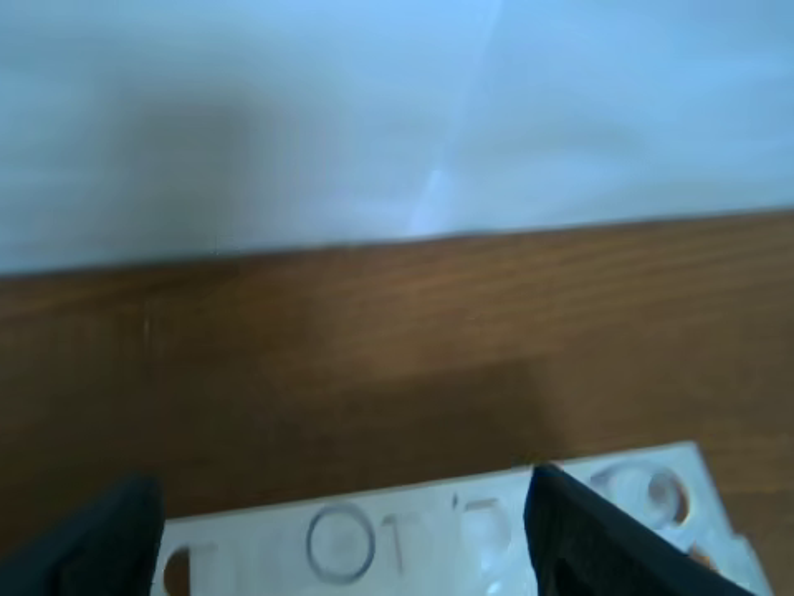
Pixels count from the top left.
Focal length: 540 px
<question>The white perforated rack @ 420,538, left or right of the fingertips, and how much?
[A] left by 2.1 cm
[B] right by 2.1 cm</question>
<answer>B</answer>
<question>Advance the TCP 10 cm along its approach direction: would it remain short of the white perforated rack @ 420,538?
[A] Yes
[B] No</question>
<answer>B</answer>
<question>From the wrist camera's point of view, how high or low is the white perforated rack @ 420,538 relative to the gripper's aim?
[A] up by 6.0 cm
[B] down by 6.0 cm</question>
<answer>B</answer>
